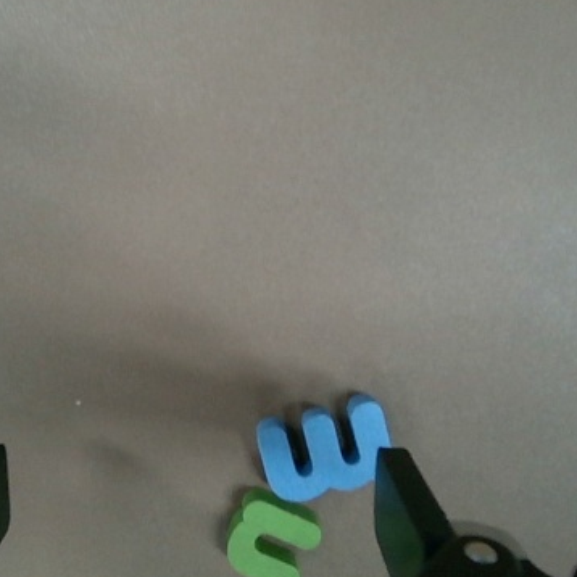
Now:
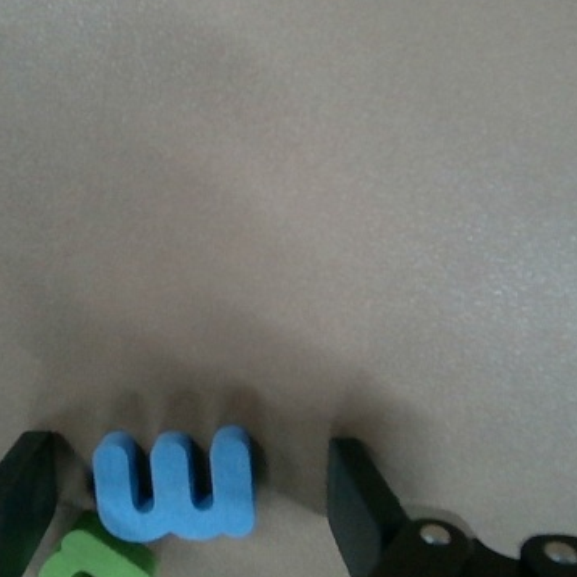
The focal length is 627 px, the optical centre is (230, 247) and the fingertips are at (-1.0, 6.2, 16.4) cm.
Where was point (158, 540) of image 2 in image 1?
[321, 496]
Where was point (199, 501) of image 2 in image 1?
[348, 457]
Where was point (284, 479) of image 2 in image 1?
[411, 428]
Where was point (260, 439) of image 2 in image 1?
[386, 400]
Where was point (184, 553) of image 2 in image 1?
[343, 502]
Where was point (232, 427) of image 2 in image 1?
[362, 394]
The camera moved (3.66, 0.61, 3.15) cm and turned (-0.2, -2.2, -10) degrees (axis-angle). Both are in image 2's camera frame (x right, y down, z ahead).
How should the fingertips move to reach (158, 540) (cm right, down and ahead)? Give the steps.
In image 1: (321, 496)
Lens distortion: small
Without the rotation = (321, 496) rotated by (0.2, 2.2, 10) degrees = (301, 509)
Disparity in x = 301 − 158 = 143 px
Pixels from centre = 301 − 230 = 71 px
Depth = (focal length × move right − pixels from centre × move ahead) / disparity = (627 × 3.66 − 71 × 3.15) / 143 = (2294.82 − 223.65) / 143 = 2071.17 / 143 = 14.5 cm
Right of the camera = (x − centre x) × depth / focal length = (158 − 230) × 14.5 / 627 = -1.7 cm
Down from the camera = (y − centre y) × depth / focal length = (540 − 247) × 14.5 / 627 = 6.8 cm
Offset = (right, down, depth) − fingertips = (-1.7, 6.8, 14.5) − (-1.0, 6.2, 16.4) = (-0.7, 0.6, -1.9) cm
Would closing now pinch that exact spot? yes
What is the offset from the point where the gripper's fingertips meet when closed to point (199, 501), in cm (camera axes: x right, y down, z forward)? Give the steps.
In image 1: (348, 457)
Lens distortion: small
Without the rotation = (348, 457) rotated by (0.2, 2.2, 10) degrees = (334, 475)
Disparity in x = 334 − 199 = 135 px
Pixels from centre = 334 − 230 = 104 px
Depth = (focal length × move right − pixels from centre × move ahead) / disparity = (627 × 3.66 − 104 × 3.15) / 135 = (2294.82 − 327.6) / 135 = 1967.22 / 135 = 14.6 cm
Right of the camera = (x − centre x) × depth / focal length = (199 − 230) × 14.6 / 627 = -0.7 cm
Down from the camera = (y − centre y) × depth / focal length = (501 − 247) × 14.6 / 627 = 5.9 cm
Offset = (right, down, depth) − fingertips = (-0.7, 5.9, 14.6) − (-1.0, 6.2, 16.4) = (0.3, -0.3, -1.8) cm
Would closing now pinch that exact spot? yes
